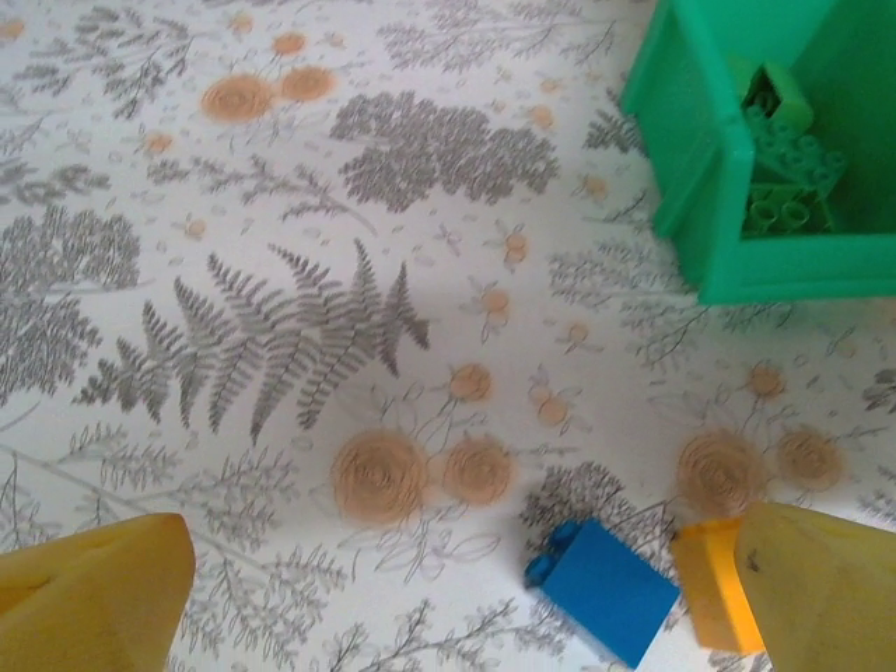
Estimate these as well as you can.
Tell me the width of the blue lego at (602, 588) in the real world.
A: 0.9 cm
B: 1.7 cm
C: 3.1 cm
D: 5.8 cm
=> C
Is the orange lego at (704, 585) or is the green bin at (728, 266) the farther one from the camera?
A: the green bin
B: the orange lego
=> A
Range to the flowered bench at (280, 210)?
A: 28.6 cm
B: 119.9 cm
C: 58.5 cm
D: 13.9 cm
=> A
